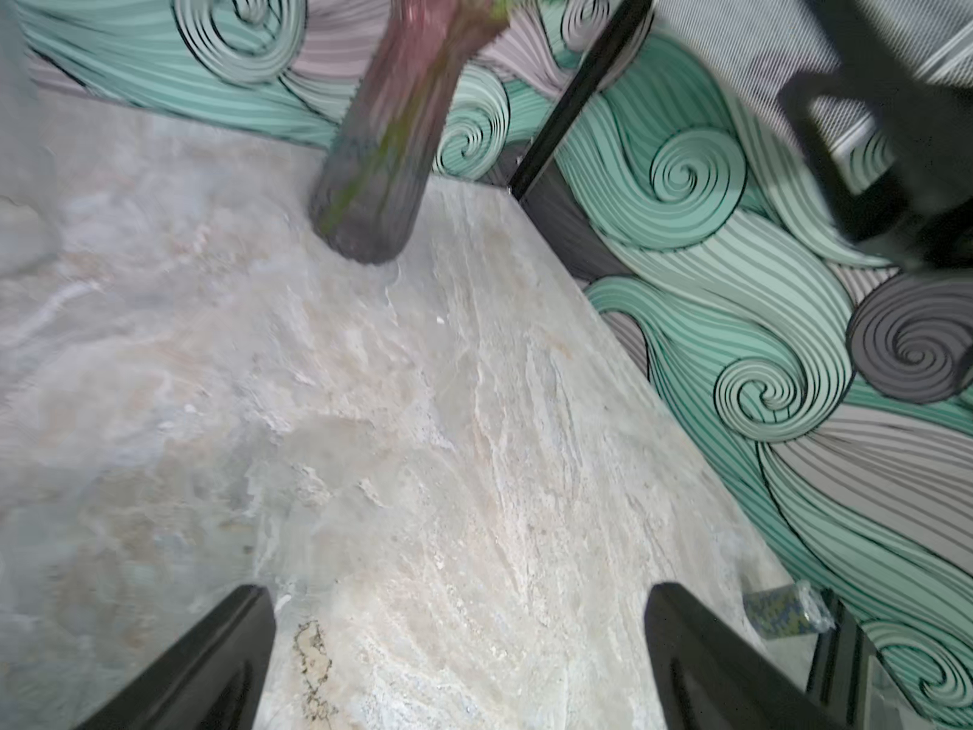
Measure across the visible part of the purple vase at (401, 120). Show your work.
Actual size ≈ 7.5 cm
Endpoints: (354, 99), (439, 138)
Size in pixels = sqrt((439 - 354)^2 + (138 - 99)^2) = 94 px
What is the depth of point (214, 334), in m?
0.290
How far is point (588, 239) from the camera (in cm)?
68.6
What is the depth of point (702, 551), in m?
0.435
